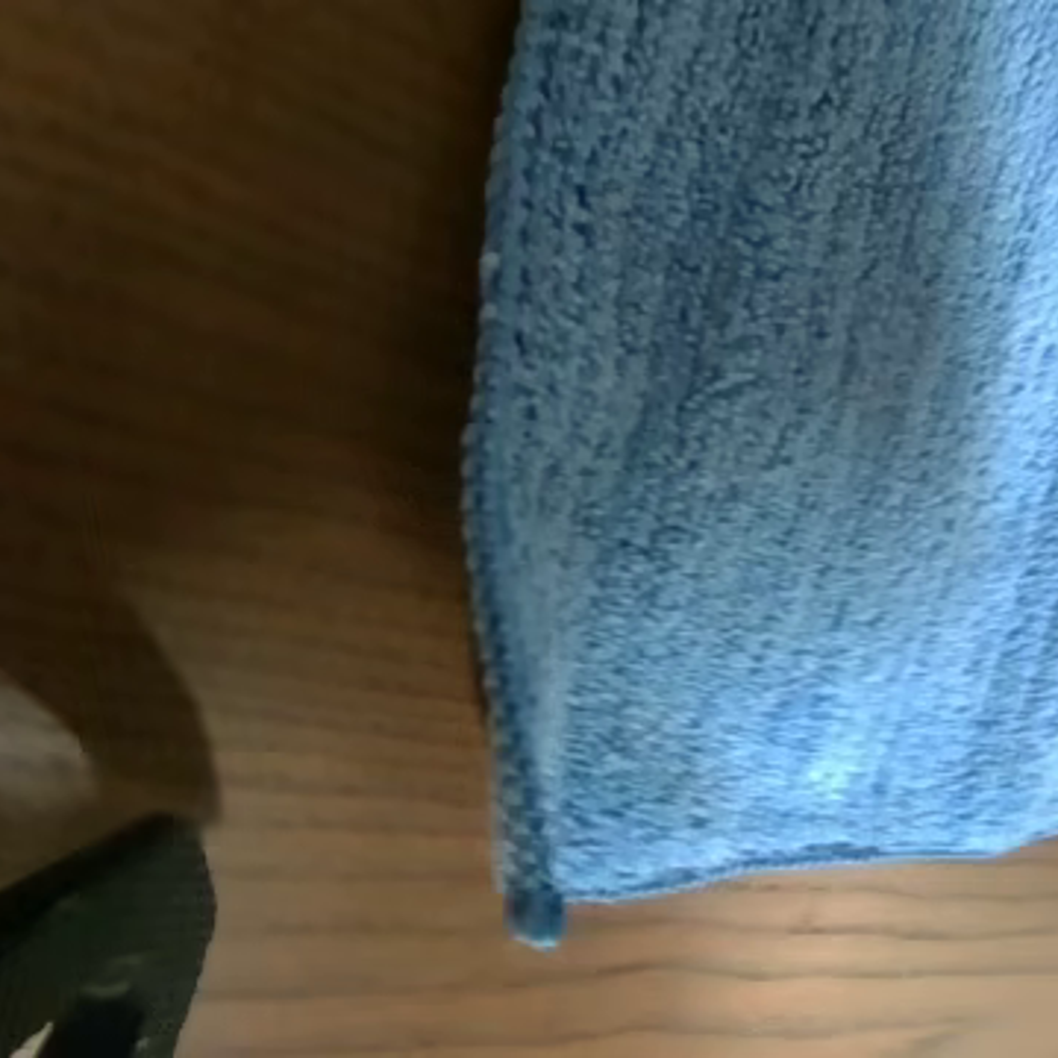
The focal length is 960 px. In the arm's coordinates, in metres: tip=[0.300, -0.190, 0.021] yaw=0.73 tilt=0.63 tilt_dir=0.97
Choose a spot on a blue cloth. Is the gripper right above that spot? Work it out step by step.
Blue cloth: at (1012, 310)
Going straight down, the gripper lands at: (519, 756)
Error right in the picture: about 0.090 m
Error up in the picture: about 0.050 m
Picture right, in the arm's axes = (cos(yaw), sin(yaw)) = (cos(0.73), sin(0.73)) = (0.745, 0.667)
Picture up, in the arm's axes = (-sin(yaw), cos(yaw)) = (-0.667, 0.745)
Move = error right * picture right + error up * picture up = 0.090 * (0.745, 0.667) + 0.050 * (-0.667, 0.745) = (0.034, 0.097) m
Goal = tip + move = (0.300, -0.190) + (0.034, 0.097) = (0.334, -0.093) m
Length of the move = sqrt(0.034^2 + 0.097^2) = 0.103 m
Lined up (within 0.02 m)? 0.103 >= 0.02, so no
